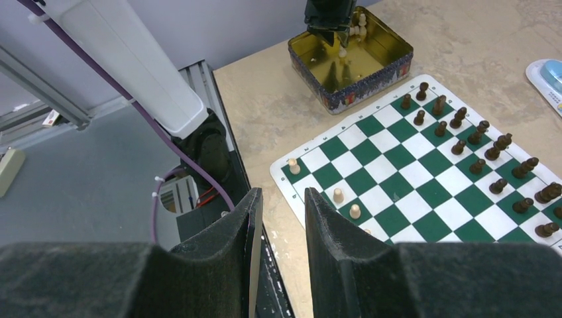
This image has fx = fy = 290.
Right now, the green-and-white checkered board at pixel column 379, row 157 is 0.344 metres from the gripper tips.
